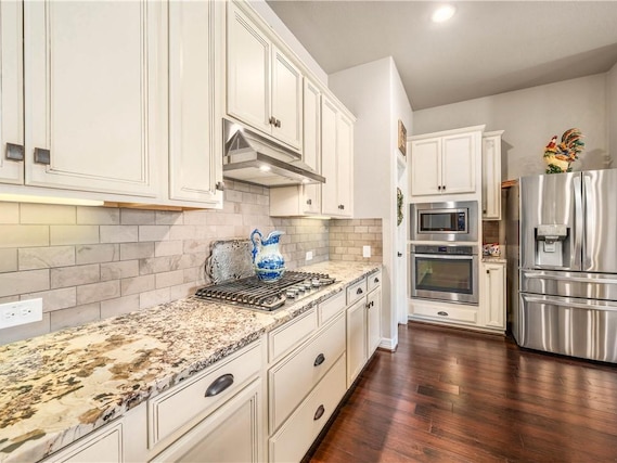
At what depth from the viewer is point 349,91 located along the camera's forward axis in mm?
3072

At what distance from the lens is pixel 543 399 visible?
2.04 metres

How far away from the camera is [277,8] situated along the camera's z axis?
7.27 feet

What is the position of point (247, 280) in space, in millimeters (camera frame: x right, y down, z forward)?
(-401, 322, 1793)

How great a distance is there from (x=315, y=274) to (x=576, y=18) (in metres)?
3.24

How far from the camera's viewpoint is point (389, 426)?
1771mm

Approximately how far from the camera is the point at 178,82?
110 cm

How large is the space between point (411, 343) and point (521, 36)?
329 cm

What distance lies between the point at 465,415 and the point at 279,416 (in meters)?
1.46

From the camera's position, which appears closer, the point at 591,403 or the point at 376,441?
the point at 376,441

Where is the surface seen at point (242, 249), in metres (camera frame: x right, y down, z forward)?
(-0.45, 0.13, 1.86)

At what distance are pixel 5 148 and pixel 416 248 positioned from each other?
371cm

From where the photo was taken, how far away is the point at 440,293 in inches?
139

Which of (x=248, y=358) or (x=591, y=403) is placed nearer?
(x=248, y=358)

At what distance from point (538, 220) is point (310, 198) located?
96.5 inches

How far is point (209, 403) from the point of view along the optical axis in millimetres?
860

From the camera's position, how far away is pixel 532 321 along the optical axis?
283cm

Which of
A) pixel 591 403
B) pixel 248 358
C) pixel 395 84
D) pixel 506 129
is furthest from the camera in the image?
pixel 506 129

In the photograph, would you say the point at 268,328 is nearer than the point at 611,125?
Yes

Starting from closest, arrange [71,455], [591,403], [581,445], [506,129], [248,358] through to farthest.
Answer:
1. [71,455]
2. [248,358]
3. [581,445]
4. [591,403]
5. [506,129]

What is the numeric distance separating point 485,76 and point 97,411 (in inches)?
174

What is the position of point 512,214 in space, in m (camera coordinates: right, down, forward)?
(2.42, -0.21, 3.19)

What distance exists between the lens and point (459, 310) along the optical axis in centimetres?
342
